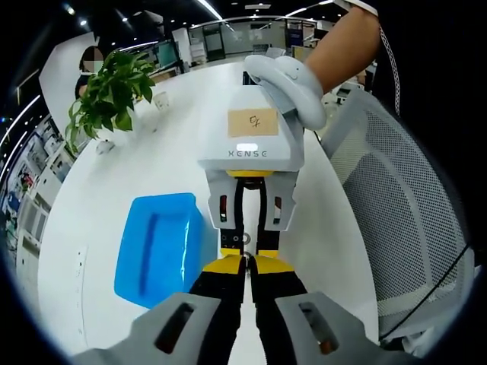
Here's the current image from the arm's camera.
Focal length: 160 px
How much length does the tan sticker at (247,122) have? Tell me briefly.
I make the tan sticker at (247,122) about 2.5 cm.
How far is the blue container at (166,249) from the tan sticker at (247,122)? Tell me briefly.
Best guess: 23.5 cm.
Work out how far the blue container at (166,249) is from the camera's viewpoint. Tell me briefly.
Close to 21.9 cm.
